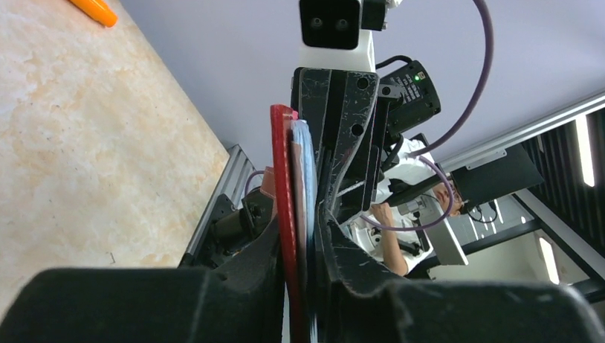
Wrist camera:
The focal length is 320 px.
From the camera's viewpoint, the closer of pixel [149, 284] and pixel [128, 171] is pixel [149, 284].
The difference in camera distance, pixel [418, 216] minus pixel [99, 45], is 58 cm.
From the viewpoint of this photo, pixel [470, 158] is 82 cm away.
